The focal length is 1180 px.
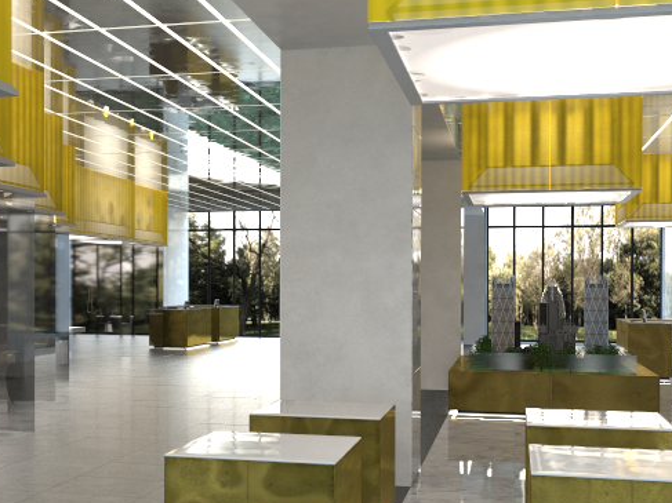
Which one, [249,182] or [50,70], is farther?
[249,182]

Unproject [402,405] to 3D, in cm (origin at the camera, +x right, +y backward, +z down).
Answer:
(76, -1455, 188)

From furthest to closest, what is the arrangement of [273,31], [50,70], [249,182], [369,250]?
[249,182]
[50,70]
[369,250]
[273,31]

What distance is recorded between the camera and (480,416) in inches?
886

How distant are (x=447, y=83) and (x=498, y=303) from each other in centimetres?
1492

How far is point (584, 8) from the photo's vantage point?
7.83 m

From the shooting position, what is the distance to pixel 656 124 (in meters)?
26.8

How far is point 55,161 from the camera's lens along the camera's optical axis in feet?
77.2

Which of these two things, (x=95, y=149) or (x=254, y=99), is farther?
(x=95, y=149)

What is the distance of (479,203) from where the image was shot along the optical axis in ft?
83.0

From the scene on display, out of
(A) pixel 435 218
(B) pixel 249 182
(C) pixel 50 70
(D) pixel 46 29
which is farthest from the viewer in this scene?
(B) pixel 249 182

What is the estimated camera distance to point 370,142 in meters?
14.7

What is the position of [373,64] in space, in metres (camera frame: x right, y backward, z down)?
(0.42, -14.72, -2.28)

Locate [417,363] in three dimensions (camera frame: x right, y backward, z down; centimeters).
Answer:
(99, -1536, 143)

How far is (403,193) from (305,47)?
216 cm

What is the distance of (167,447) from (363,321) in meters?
4.39

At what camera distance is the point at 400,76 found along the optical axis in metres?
9.81

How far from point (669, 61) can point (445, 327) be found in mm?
18933

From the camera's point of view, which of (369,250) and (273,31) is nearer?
(273,31)

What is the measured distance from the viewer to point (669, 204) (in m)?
32.5

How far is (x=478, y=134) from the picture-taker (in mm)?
22383

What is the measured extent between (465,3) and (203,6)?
24.1 ft

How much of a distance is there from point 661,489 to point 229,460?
2936 millimetres
